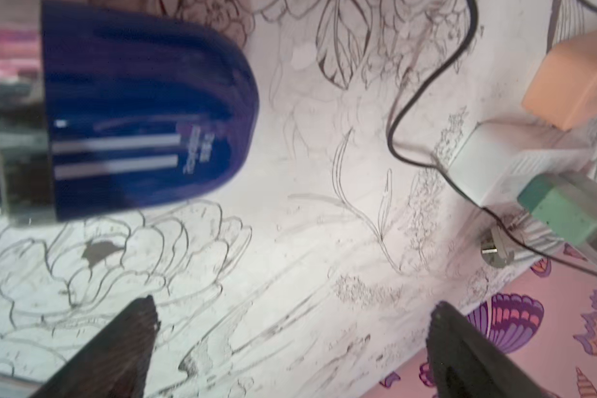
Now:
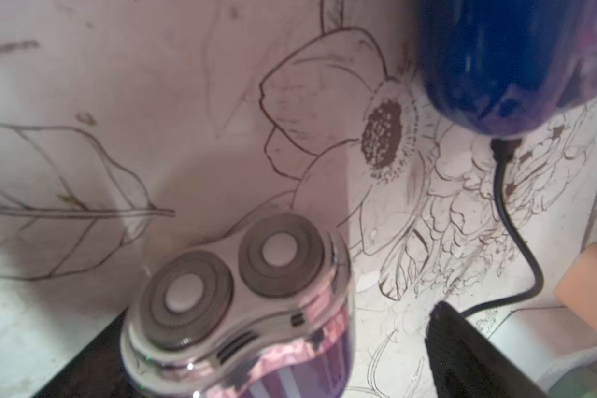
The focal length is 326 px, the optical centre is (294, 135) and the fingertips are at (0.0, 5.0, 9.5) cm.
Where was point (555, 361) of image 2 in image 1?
[518, 157]
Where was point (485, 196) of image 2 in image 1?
out of view
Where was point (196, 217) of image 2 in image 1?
out of view
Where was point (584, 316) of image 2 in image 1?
[549, 117]
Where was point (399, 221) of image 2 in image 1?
out of view
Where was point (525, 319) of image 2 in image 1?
[494, 132]
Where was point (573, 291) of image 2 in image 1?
[539, 94]
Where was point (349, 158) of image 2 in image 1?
out of view
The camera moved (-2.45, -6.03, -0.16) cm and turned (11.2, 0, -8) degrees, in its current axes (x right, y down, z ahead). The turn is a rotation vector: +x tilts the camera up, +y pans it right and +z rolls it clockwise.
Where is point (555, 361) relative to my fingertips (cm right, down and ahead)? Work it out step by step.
Same point in image 1: (518, 157)
Lens distortion: small, but non-square pixels can throw off triangulation
Depth ≈ 20.3 cm
Right of the camera ≈ 16.4 cm
Down from the camera ≈ 13.2 cm
From the fingertips = (right, down, depth) − fingertips = (16.4, 13.2, 20.3) − (0.0, 5.0, 9.5) = (16.4, 8.2, 10.8) cm
Would the fingertips close on that exact spot? no
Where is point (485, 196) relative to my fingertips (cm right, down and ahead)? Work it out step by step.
Same point in image 1: out of view, so can't triangulate
Depth ≈ 14.1 cm
Right of the camera = (x − centre x) × depth ÷ focal length = (485 − 294) × 14.1 ÷ 326 = 8.3 cm
Down from the camera = (y − centre y) × depth ÷ focal length = (196 − 135) × 14.1 ÷ 326 = 2.6 cm
From the fingertips = (right, down, depth) − fingertips = (8.3, 2.6, 14.1) − (0.0, 5.0, 9.5) = (8.3, -2.4, 4.6) cm
Would the fingertips close on that exact spot? no
